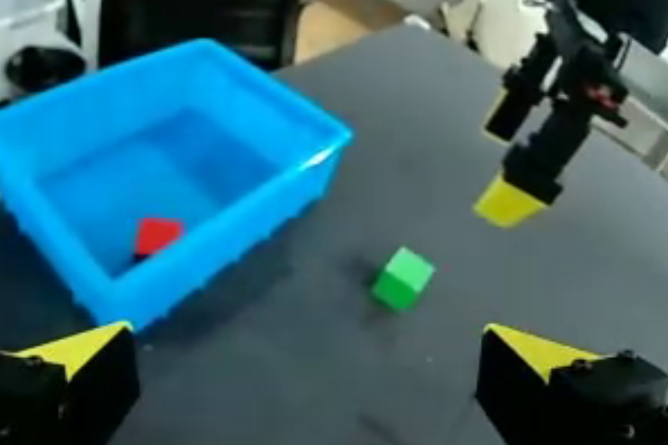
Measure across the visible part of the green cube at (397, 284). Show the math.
Actual size ≈ 4.5 cm
Opposite edges: (383, 304), (419, 255)
Apparent size = sqrt((419 - 383)^2 + (304 - 255)^2) = 61 px
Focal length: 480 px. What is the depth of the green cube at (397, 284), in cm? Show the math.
Distance = focal length * actual size / apparent size = 480 * 4.5 / 61 = 35.4 cm
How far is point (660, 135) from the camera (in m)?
2.36
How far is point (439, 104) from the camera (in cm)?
61.3
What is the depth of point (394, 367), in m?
0.30
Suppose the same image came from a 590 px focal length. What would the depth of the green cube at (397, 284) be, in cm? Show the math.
Distance = focal length * actual size / apparent size = 590 * 4.5 / 61 = 43.5 cm
